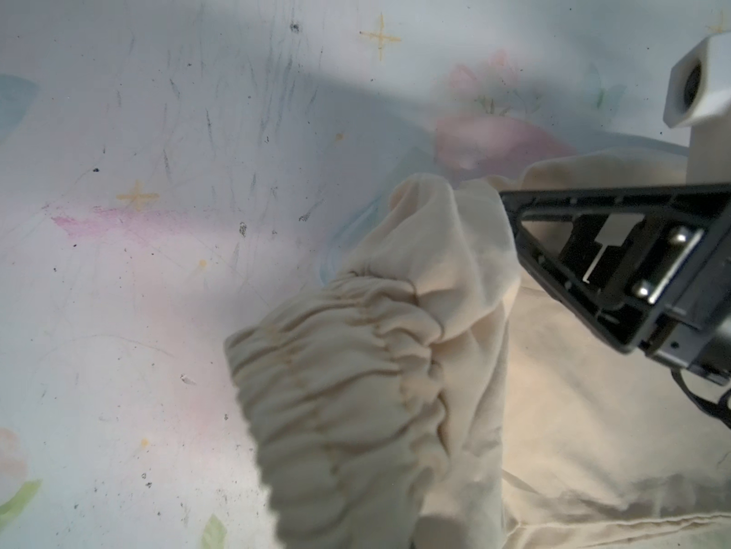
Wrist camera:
camera to point (601, 393) distance pls
24.2 cm
Is point (285, 210) located more distant from the camera compared to point (611, 308)? Reply YES or NO.
YES
Determine whether point (45, 130) or point (548, 364) is closer to the camera.
point (45, 130)
Of point (39, 36) and point (643, 501), which is a longer way from the camera?
point (643, 501)
How far apart are point (285, 210) and point (39, 36) in real space, point to point?
16.6 cm
